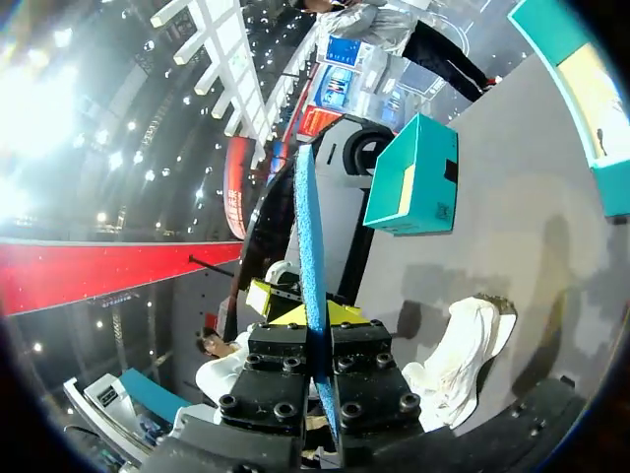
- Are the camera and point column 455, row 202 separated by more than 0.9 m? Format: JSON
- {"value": false}
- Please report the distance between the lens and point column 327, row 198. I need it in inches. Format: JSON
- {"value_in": 109.3}
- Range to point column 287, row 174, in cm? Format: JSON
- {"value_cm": 272.8}
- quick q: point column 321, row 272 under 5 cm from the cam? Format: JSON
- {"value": false}
